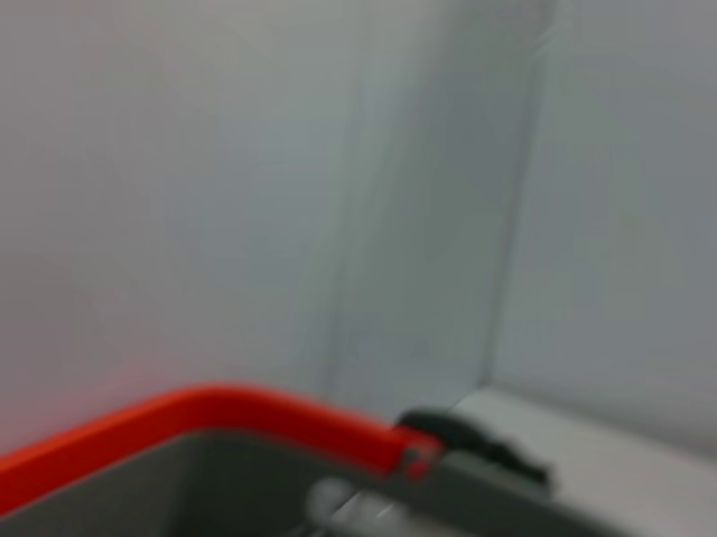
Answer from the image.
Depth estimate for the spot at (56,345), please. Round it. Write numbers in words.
Twelve inches
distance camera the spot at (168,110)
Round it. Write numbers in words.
Thirteen inches
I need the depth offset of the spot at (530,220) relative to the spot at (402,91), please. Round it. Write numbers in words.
Twelve inches
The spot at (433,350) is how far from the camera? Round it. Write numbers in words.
Twenty-nine inches
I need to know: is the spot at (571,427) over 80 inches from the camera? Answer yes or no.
No
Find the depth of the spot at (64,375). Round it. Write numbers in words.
Twelve inches
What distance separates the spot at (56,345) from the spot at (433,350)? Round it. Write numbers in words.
Nineteen inches
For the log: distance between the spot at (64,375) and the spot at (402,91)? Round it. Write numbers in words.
Thirteen inches
